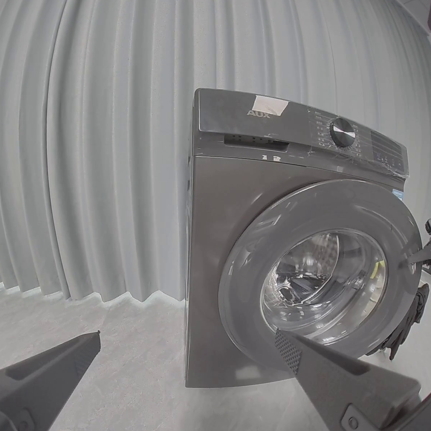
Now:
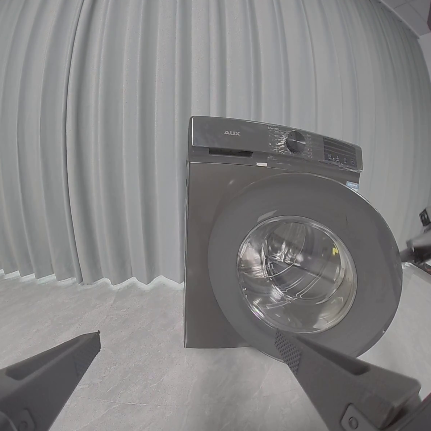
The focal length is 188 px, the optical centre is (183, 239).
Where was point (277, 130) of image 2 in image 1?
[319, 115]
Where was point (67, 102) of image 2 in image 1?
[48, 91]
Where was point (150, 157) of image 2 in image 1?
[145, 154]
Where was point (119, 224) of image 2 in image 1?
[109, 234]
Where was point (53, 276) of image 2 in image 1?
[38, 289]
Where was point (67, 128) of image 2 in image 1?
[48, 121]
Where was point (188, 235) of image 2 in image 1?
[192, 263]
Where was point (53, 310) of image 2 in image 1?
[36, 332]
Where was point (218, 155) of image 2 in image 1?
[238, 146]
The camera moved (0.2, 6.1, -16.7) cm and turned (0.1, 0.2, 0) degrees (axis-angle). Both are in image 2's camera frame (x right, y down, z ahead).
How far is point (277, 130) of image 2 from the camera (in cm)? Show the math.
Same point in image 1: (319, 115)
Lens distortion: too large to triangulate
Estimated depth ~ 44.0 cm
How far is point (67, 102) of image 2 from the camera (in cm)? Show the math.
Same point in image 1: (48, 91)
Lens distortion: too large to triangulate
Estimated depth ~ 76.5 cm
